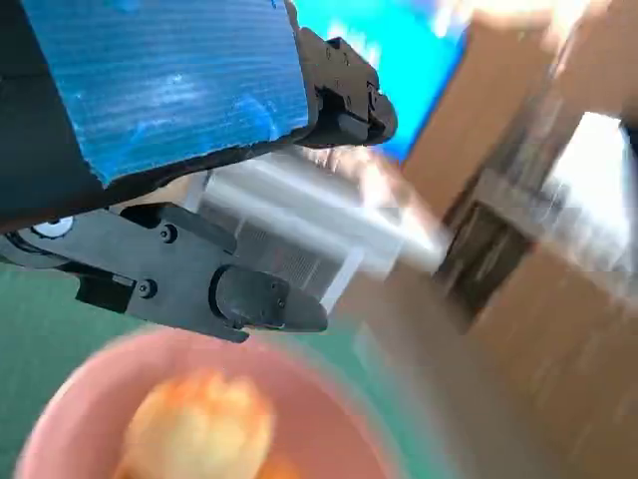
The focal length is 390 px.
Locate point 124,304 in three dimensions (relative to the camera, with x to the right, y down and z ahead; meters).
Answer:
(-0.041, 0.013, 0.082)

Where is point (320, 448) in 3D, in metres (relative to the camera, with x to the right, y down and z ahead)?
(0.002, 0.137, 0.259)

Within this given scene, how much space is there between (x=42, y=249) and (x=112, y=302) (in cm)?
2.0

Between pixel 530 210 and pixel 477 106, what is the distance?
3.451ft

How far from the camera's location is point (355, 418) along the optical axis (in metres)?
0.26

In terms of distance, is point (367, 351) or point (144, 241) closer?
point (144, 241)

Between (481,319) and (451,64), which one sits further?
(481,319)

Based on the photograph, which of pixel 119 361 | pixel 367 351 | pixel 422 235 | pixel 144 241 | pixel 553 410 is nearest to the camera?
pixel 144 241

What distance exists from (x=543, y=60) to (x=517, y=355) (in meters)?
2.19

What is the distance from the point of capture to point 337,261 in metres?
1.41

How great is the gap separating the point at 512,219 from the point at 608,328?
100.2cm

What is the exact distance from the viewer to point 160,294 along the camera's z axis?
0.09m

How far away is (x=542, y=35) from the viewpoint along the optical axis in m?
2.95

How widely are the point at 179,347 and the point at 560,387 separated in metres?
2.46

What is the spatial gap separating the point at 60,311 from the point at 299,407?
22.5 cm

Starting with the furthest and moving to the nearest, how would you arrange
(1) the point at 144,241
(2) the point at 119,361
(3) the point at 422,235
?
(3) the point at 422,235
(2) the point at 119,361
(1) the point at 144,241

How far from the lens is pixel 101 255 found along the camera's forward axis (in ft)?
0.25

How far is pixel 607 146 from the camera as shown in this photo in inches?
97.04

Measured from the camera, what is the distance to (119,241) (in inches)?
3.13

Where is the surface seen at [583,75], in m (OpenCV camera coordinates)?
(1.858, -1.164, 2.703)

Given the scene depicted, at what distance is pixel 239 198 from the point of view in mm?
962

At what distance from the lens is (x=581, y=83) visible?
269.7 centimetres

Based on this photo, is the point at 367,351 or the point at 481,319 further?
the point at 481,319
